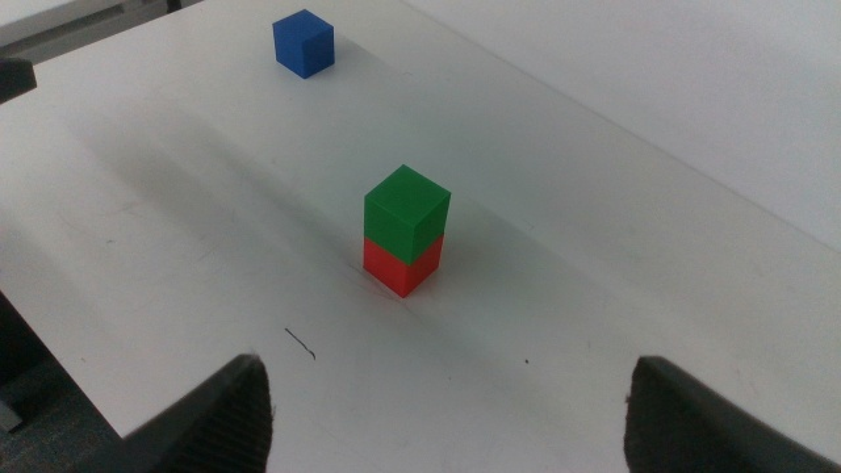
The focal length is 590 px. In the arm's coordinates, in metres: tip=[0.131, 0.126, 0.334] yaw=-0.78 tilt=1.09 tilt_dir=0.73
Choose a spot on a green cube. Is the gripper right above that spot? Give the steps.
Green cube: pixel (408, 210)
Spot straight below the gripper: below the image
Error right in the image ≈ 0.006 m
Error up in the image ≈ 0.268 m
Image right, in the arm's axes = (cos(yaw), sin(yaw)) = (cos(-0.78), sin(-0.78)) = (0.711, -0.703)
Image up, in the arm's axes = (-sin(yaw), cos(yaw)) = (0.703, 0.711)
Move = error right · image right + error up · image up = 0.006 · (0.711, -0.703) + 0.268 · (0.703, 0.711) = (0.193, 0.186) m
New position = tip + move = (0.131, 0.126) + (0.193, 0.186) = (0.324, 0.312) m
Distance to move = √(0.193² + 0.186²) = 0.268 m
Lined up (within 0.02 m)? 0.268 ≥ 0.02, so no
